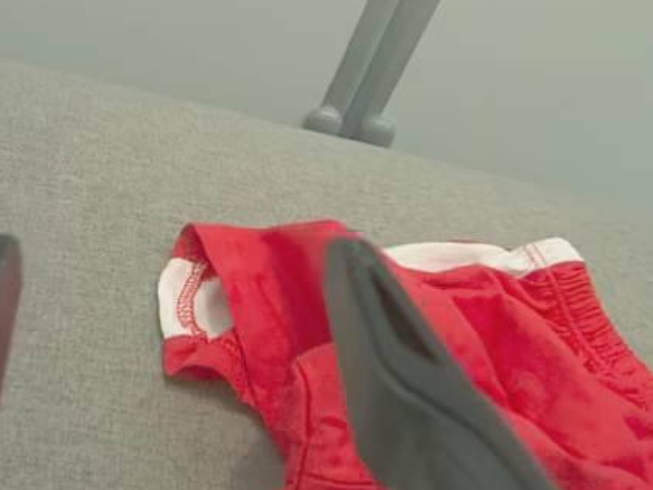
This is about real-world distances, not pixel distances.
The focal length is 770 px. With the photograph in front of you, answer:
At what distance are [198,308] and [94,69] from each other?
0.478m

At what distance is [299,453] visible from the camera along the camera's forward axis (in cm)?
20.9

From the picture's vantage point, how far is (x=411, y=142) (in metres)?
0.821

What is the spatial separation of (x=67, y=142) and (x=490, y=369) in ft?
0.679

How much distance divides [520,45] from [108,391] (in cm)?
64.2

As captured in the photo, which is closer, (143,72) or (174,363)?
(174,363)

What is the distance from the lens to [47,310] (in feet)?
0.823

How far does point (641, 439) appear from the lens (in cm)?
26.6

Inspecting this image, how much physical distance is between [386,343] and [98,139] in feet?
0.955

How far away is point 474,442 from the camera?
0.265ft

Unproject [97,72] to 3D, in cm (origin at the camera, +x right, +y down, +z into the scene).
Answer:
(-21.3, -16.3, 68.4)

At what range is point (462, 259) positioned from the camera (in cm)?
32.7

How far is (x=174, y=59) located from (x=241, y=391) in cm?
51.4

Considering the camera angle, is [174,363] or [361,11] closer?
[174,363]

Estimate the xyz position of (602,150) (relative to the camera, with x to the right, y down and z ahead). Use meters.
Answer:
(0.284, -0.102, 0.883)

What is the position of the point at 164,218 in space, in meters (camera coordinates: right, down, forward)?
(-0.068, -0.011, 0.317)

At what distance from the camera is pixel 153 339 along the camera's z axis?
260 mm

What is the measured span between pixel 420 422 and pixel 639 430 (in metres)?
0.212

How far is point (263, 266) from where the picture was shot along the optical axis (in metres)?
0.287

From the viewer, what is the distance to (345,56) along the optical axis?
742 millimetres
